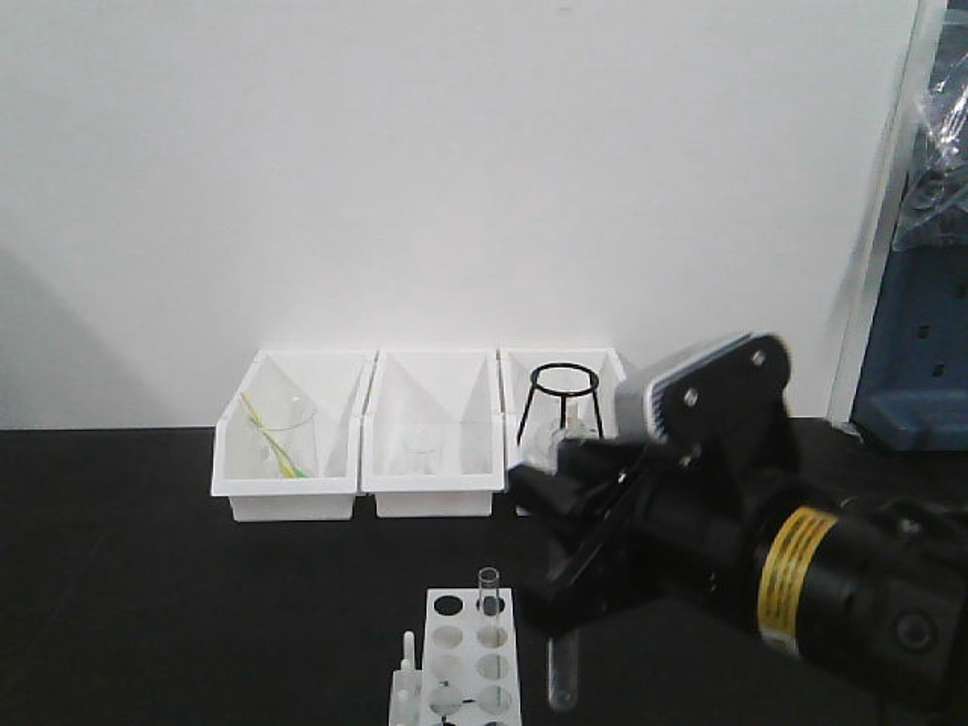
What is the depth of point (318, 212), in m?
0.909
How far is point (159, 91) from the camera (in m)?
0.853
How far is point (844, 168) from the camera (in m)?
0.909
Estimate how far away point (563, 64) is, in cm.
85.0
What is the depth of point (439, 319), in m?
0.973
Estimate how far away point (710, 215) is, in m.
0.925
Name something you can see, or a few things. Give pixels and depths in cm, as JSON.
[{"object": "small clear glass beaker", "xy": [422, 462], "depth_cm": 92.6}, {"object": "plastic bag of black pegs", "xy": [932, 209], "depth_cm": 83.3}, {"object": "blue grey pegboard drying rack", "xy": [912, 394], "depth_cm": 100.1}, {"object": "yellow green stirring rod", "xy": [291, 469], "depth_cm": 89.9}]
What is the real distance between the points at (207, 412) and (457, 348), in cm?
35.7
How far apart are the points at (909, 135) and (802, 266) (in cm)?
19.1
